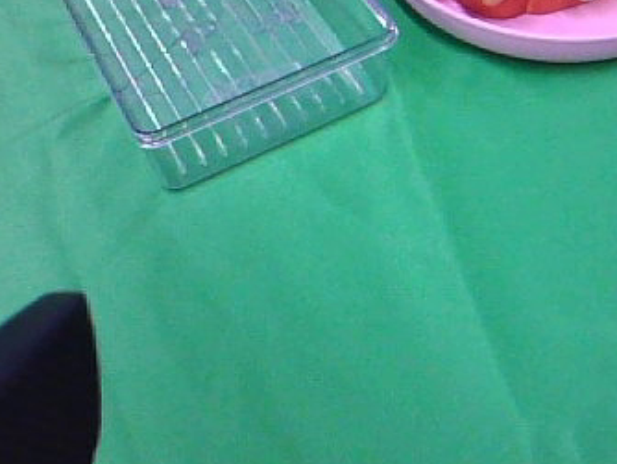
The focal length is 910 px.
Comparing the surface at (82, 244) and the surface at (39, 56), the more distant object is the surface at (39, 56).
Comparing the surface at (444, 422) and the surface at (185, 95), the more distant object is the surface at (185, 95).
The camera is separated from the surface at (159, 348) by 0.400 metres.
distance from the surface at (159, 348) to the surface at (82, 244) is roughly 0.067 metres
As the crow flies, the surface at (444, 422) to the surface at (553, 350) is 0.056 metres.
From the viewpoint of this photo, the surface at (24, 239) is 0.435 metres away.
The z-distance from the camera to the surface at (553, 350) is 0.385 metres.
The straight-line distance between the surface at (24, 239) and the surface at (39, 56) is 0.119 metres.
